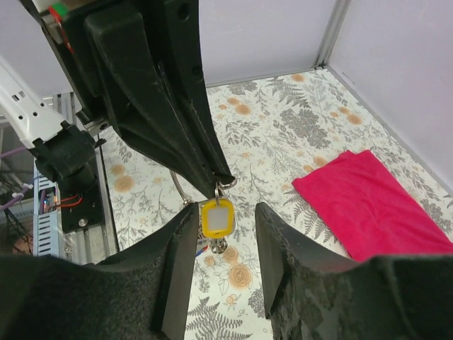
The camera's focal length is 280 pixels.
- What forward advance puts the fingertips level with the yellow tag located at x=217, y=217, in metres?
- 0.016 metres
